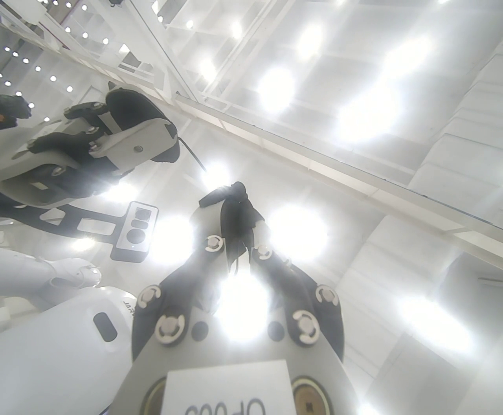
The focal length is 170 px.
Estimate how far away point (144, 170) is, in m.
4.580
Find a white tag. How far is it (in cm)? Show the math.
Position in the image: (248, 388)
Endpoints: (166, 387), (290, 387)
Span in pixels = 290 - 166 = 124 px
Actual span ≈ 3.7 cm
Distance = focal length · actual span / span in pixels = 170 · 3.7 / 124 = 5.1 cm
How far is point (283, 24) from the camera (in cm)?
346.4
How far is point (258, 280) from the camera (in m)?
0.094
